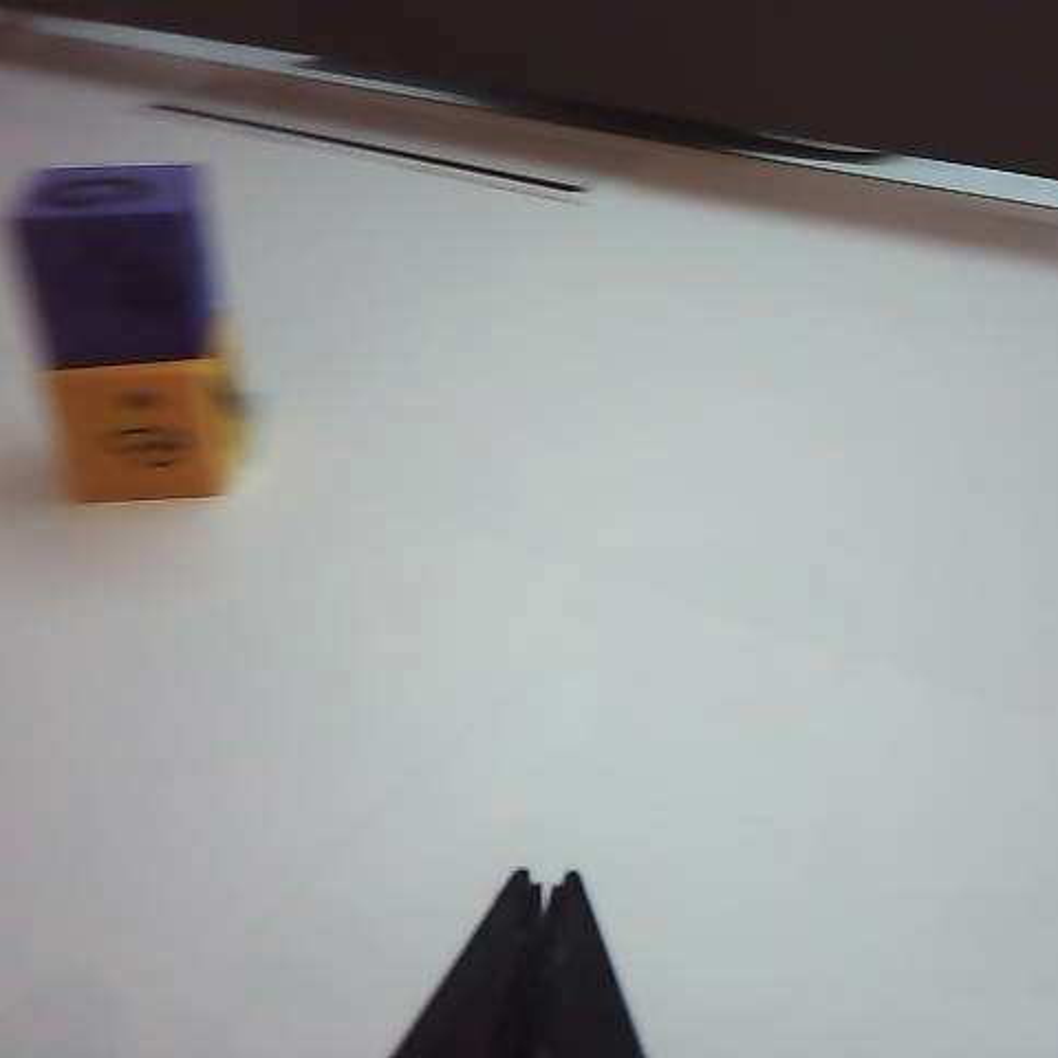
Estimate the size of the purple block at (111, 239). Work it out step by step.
Actual size ≈ 6.3 cm
Endpoints: (105, 168), (122, 361)
Apparent size = sqrt((122 - 105)^2 + (361 - 168)^2) = 194 px
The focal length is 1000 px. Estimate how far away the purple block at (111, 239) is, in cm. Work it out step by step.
Distance from the camera = focal length * actual size / apparent size = 1000 * 6.3 / 194 = 32.5 cm
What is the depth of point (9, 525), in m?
0.340
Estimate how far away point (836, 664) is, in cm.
30.6
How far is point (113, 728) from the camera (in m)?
0.271
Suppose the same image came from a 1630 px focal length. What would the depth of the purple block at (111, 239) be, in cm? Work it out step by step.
Distance from the camera = focal length * actual size / apparent size = 1630 * 6.3 / 194 = 52.9 cm
